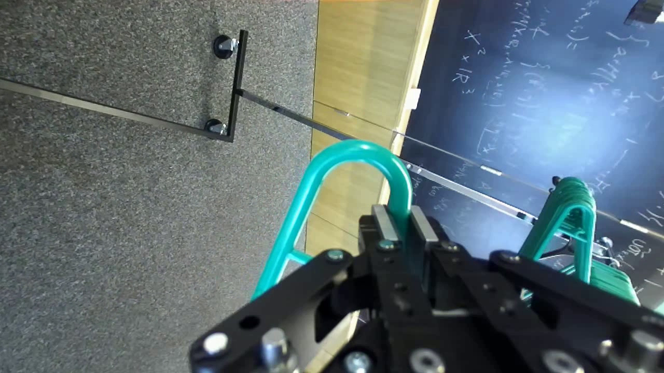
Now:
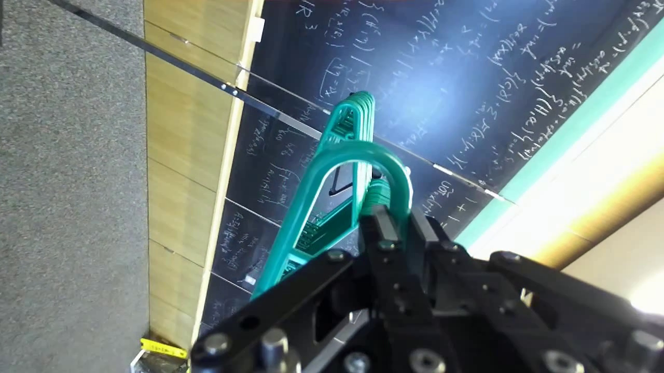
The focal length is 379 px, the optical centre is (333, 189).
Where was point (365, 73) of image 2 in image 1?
[529, 128]
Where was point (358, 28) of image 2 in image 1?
[520, 87]
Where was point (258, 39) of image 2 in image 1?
[414, 107]
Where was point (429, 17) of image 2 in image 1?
[607, 69]
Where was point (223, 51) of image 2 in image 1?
[381, 119]
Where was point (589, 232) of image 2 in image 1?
out of view
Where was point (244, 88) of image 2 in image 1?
[398, 150]
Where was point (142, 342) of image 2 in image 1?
out of view
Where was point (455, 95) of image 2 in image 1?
[644, 144]
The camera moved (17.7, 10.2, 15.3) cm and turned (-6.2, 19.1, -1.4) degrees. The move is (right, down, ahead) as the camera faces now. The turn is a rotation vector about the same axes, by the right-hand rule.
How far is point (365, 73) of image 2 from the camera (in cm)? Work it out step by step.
Same point in image 1: (529, 128)
Lens distortion: small
Corrected for the turn = (529, 128) rotated by (6.2, -19.1, 1.4) degrees = (392, 96)
Parallax in x = 392 - 365 = 27 px
Pixels from centre = 392 - 333 = 59 px
Depth = (focal length × move right - pixels from centre × move ahead) / parallax = (379 × 17.7 - 59 × 15.3) / 27 = (6708.3 - 902.7) / 27 = 5805.6 / 27 = 215.0 cm
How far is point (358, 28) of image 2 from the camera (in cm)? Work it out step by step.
Same point in image 1: (520, 87)
Lens distortion: small
Corrected for the turn = (520, 87) rotated by (6.2, -19.1, 1.4) degrees = (387, 57)
Parallax in x = 387 - 358 = 29 px
Pixels from centre = 387 - 333 = 54 px
Depth = (focal length × move right - pixels from centre × move ahead) / parallax = (379 × 17.7 - 54 × 15.3) / 29 = (6708.3 - 826.2) / 29 = 5882.1 / 29 = 202.8 cm
